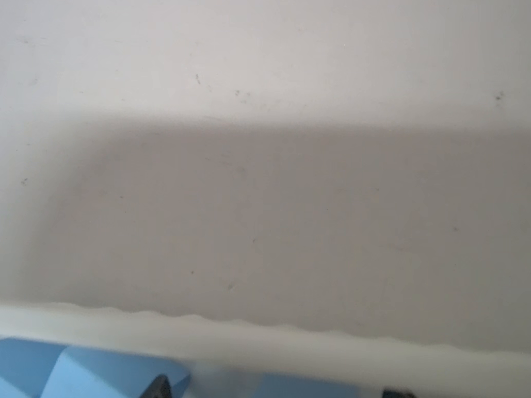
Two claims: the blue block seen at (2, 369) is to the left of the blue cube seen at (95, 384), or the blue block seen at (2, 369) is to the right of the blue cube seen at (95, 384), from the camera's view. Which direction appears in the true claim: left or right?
left
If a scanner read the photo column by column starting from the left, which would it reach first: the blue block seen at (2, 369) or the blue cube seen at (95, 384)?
the blue block
